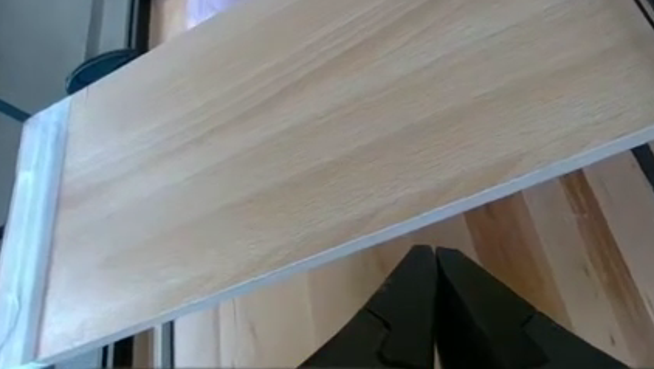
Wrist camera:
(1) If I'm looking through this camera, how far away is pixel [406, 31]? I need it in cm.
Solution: The camera is 25.4 centimeters from pixel [406, 31].
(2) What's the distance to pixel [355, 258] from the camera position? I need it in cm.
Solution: Estimated at 39.2 centimeters.
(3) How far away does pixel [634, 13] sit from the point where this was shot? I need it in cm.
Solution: Pixel [634, 13] sits about 18.7 centimeters away.
